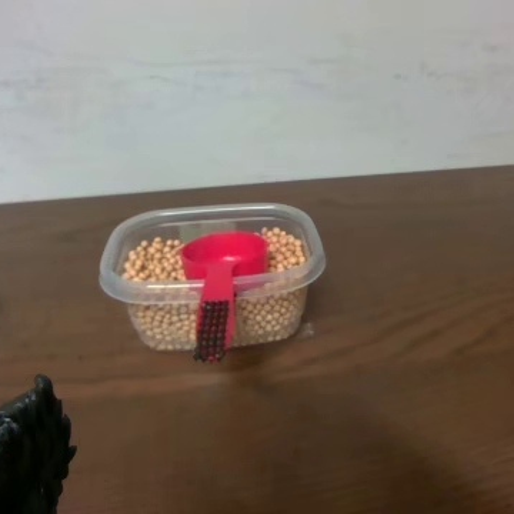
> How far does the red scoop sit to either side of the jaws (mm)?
Left: 47 millimeters
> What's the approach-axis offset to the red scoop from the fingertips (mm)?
~262 millimeters
